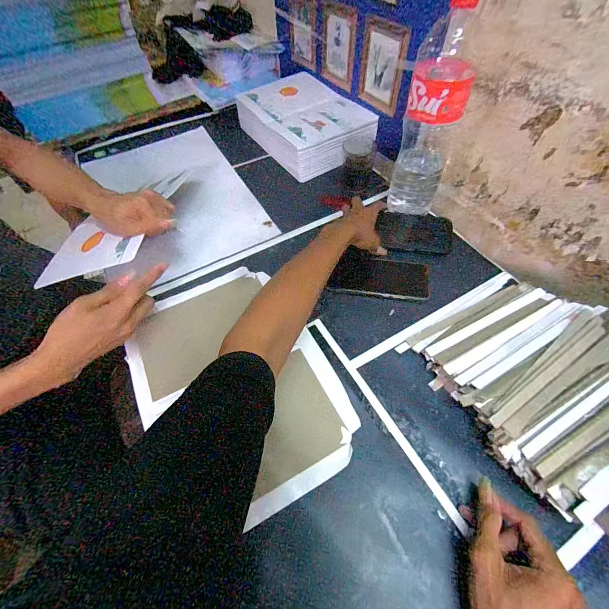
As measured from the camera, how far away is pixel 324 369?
0.44m

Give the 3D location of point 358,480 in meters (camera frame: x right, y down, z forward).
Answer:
(0.064, 0.208, 0.360)

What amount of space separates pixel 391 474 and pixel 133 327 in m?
0.38

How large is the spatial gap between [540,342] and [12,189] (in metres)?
0.87

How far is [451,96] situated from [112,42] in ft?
2.60

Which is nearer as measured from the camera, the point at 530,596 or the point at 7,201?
the point at 530,596

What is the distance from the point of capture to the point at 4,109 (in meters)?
0.65

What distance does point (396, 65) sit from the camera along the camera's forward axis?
593 millimetres

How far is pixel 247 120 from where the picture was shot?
77.4 cm

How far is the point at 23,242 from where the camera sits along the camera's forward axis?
54.3 centimetres

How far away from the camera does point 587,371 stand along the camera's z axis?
371 mm

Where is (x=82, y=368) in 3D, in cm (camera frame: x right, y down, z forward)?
(-27.2, 7.9, 37.3)

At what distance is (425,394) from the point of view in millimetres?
411

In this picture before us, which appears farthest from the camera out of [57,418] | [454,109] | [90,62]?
[90,62]

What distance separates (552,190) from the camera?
47.0 cm

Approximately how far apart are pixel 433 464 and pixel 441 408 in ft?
0.23

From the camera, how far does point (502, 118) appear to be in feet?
1.58

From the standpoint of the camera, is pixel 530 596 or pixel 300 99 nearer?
pixel 530 596

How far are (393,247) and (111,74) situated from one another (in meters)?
0.81

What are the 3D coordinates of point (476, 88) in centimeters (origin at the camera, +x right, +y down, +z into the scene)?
(27.8, -34.8, 49.0)

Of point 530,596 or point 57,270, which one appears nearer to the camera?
point 530,596

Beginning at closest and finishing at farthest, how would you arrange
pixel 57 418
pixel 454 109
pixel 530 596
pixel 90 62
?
pixel 530 596
pixel 57 418
pixel 454 109
pixel 90 62

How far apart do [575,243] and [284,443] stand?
539 millimetres
